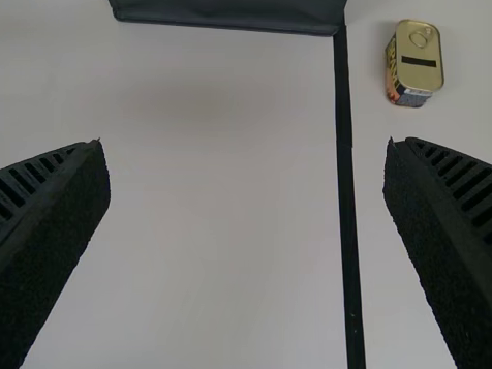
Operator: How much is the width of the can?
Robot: 6.3 cm.
